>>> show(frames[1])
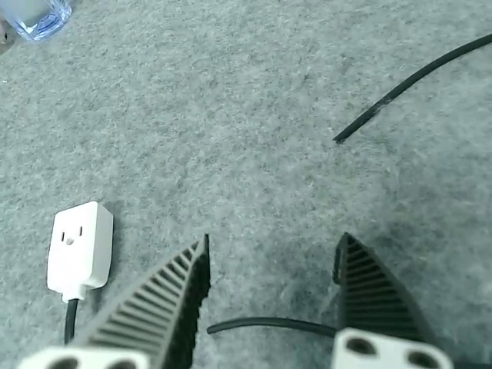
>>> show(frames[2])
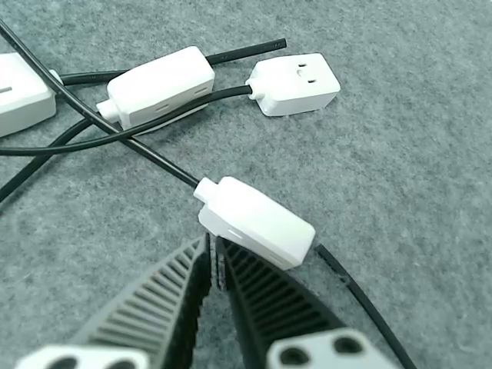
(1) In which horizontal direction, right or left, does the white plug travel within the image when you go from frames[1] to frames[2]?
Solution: Right.
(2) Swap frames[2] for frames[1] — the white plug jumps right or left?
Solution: Left.
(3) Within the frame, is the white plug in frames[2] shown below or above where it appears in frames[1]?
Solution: Above.
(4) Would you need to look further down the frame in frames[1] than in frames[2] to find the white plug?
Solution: Yes.
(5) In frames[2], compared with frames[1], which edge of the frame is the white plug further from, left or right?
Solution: Left.
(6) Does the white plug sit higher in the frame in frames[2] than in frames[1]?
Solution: Yes.
